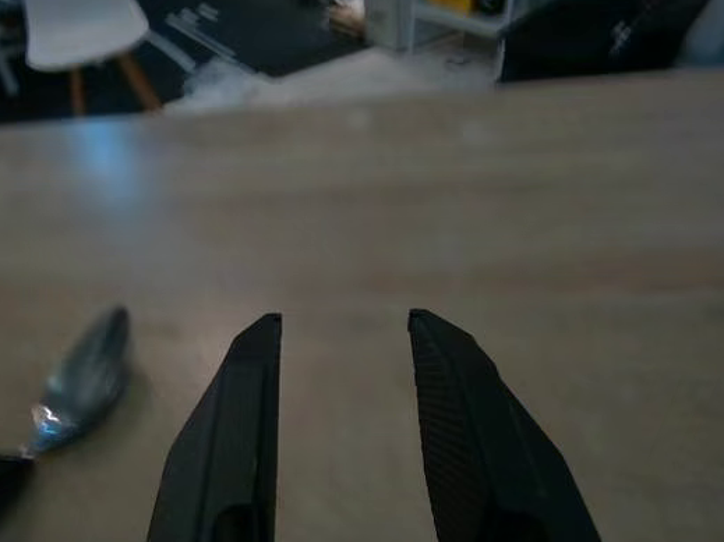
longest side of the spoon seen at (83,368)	63 mm
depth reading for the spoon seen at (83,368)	231 mm
